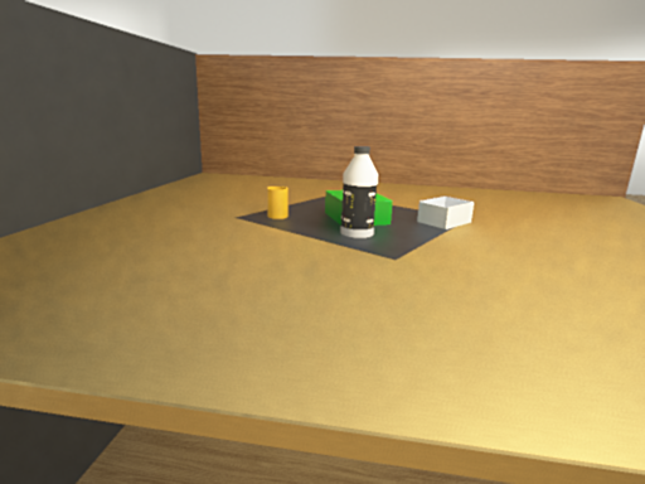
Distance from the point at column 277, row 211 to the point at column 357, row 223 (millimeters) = 205
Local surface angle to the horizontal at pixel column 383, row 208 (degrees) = 90
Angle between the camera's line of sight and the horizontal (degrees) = 18
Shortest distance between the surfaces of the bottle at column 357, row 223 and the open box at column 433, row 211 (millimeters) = 144
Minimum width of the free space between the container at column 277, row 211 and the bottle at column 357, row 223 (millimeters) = 149
